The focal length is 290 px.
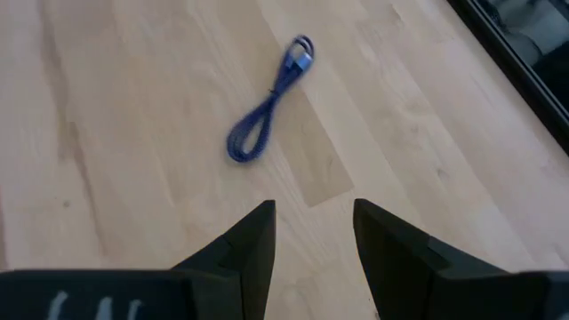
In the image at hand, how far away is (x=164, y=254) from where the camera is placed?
0.19 meters

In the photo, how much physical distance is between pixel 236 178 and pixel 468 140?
0.840ft

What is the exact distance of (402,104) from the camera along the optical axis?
12.07 inches

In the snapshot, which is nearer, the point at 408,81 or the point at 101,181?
the point at 101,181

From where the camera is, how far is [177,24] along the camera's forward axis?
0.27 meters

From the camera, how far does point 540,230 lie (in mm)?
287

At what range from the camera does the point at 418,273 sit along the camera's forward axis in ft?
0.20

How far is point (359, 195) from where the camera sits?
0.807ft

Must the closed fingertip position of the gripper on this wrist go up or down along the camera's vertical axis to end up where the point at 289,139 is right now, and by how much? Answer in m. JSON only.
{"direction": "up", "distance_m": 0.038}

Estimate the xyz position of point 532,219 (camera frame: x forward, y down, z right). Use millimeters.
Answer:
(290, 58, 250)

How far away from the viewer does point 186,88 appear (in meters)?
0.24

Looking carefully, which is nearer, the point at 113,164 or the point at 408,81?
the point at 113,164

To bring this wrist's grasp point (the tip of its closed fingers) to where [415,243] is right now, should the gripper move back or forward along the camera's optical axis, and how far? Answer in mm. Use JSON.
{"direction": "back", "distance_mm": 39}

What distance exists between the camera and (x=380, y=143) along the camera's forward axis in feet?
0.91

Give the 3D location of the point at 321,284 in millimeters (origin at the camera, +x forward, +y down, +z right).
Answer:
(206, 88, 26)

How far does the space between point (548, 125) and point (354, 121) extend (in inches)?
10.83

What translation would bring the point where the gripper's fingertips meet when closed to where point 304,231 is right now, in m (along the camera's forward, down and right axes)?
(0.110, 0.035, 0.004)

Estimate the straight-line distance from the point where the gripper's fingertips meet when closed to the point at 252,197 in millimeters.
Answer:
115

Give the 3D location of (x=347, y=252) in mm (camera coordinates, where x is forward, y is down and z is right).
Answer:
(221, 70, 48)

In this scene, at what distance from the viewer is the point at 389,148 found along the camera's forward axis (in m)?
0.28

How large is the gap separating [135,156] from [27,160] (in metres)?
0.06

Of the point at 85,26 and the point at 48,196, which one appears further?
the point at 85,26

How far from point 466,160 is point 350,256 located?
175 millimetres

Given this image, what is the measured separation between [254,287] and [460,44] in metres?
0.44

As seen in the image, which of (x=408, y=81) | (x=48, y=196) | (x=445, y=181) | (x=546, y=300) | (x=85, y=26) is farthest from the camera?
(x=408, y=81)

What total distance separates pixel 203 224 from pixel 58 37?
189mm

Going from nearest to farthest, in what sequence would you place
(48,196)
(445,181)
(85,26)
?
(48,196) → (85,26) → (445,181)
